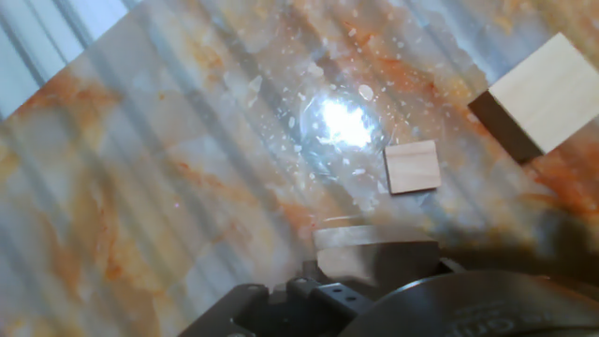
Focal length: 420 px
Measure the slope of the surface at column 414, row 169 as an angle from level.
3 deg

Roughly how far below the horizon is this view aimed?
82 deg

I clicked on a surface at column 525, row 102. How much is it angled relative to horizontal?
1 deg

